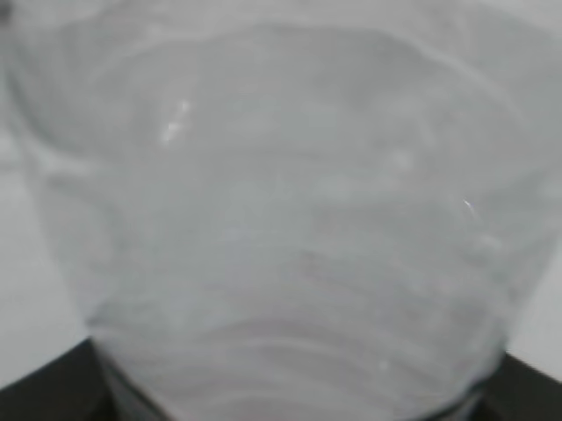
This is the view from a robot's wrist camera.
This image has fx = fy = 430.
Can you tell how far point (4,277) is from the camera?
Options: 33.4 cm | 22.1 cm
22.1 cm
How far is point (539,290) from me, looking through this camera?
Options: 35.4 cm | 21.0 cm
21.0 cm
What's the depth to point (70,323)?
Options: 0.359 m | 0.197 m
0.197 m
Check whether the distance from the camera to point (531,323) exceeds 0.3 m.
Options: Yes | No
No
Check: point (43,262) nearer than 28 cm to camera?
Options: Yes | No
Yes
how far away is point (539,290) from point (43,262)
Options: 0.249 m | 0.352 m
0.249 m
